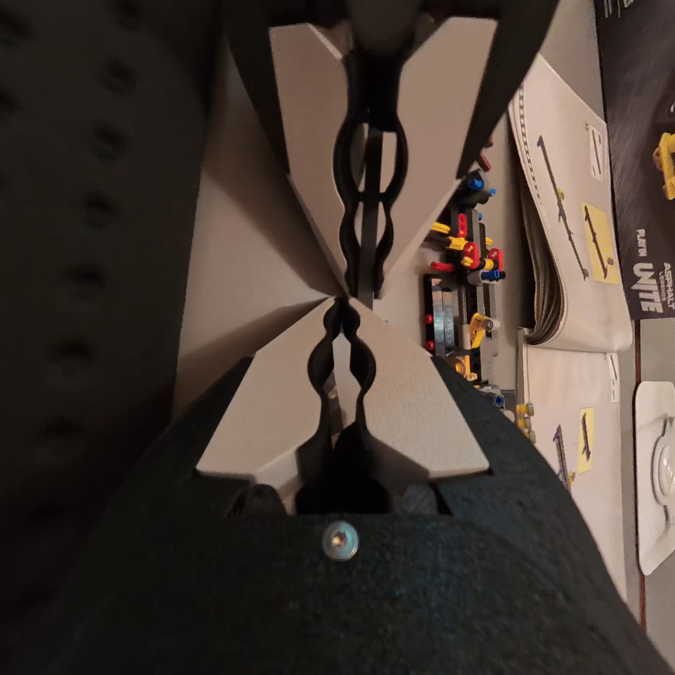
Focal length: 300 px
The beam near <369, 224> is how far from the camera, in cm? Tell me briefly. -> Seen from the camera, the beam near <369, 224> lies at a depth of 15.3 centimeters.
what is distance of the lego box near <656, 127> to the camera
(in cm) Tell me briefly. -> In this image, the depth of the lego box near <656, 127> is roughly 30.3 centimeters.
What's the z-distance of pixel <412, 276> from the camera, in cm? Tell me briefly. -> The depth of pixel <412, 276> is 18.1 centimeters.
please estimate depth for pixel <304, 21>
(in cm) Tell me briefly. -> The z-distance from the camera to pixel <304, 21> is 8.7 centimeters.
